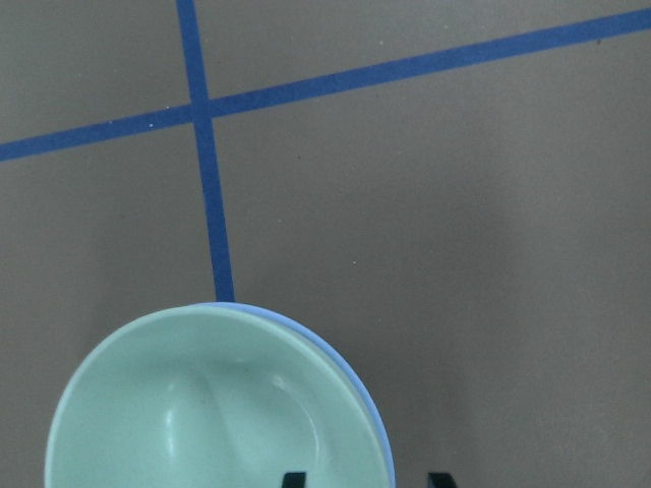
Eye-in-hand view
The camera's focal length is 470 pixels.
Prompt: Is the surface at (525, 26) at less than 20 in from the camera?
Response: yep

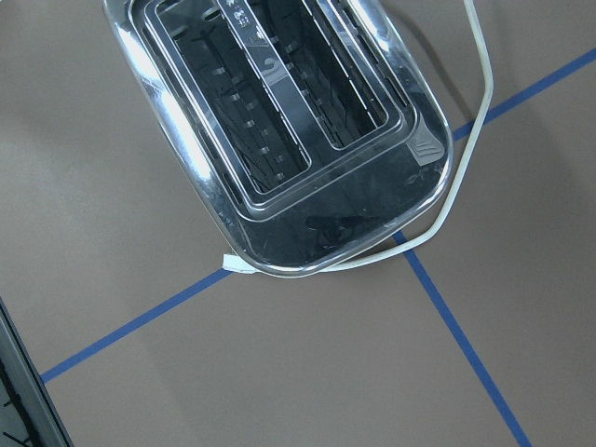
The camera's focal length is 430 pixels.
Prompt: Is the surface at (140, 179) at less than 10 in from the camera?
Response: nope

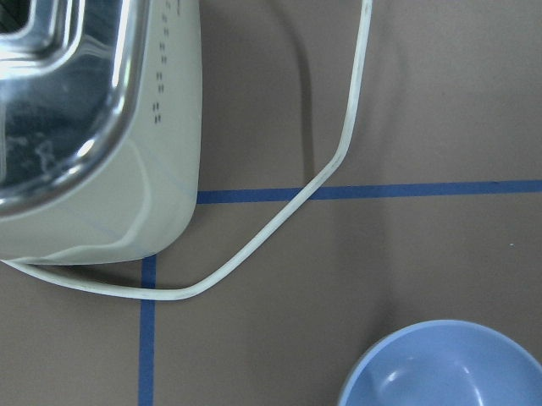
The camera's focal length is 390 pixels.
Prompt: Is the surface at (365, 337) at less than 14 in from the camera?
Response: yep

